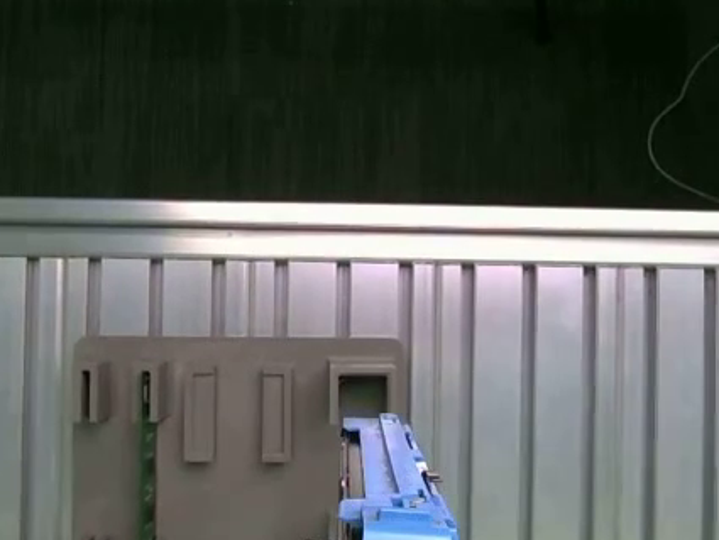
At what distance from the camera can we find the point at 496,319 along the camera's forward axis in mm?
432

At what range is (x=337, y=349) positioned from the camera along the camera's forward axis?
41.8cm

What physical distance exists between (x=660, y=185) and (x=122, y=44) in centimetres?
105.0

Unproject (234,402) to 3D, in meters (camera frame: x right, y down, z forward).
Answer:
(-0.077, 0.081, 0.409)

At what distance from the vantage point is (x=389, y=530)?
12.5 centimetres

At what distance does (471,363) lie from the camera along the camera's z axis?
43.1 cm

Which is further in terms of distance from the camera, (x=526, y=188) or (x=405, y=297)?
(x=526, y=188)

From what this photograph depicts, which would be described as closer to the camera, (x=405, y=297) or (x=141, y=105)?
(x=405, y=297)

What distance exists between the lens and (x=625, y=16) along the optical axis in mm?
1286

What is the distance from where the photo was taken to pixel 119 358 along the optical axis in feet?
1.349

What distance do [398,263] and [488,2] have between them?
3.300 feet

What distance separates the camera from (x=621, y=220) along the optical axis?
434 mm

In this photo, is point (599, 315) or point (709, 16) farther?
point (709, 16)

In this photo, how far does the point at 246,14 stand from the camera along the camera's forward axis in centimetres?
126.0

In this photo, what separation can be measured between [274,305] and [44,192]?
991 millimetres

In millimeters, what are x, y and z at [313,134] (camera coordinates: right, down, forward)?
(-86, -252, 1257)

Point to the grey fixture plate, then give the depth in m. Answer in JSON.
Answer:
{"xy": [242, 500], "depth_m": 0.408}

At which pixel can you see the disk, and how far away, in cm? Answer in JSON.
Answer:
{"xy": [395, 522], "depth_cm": 13.0}

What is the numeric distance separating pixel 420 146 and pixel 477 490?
916mm
